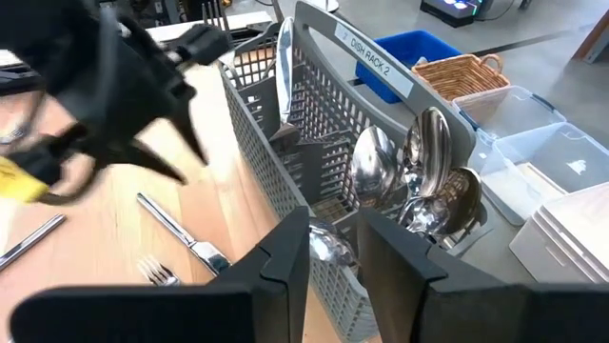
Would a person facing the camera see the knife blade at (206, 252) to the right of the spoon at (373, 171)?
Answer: yes
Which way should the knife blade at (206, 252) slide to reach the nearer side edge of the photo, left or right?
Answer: left
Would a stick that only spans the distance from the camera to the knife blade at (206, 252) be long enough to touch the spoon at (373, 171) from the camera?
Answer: yes
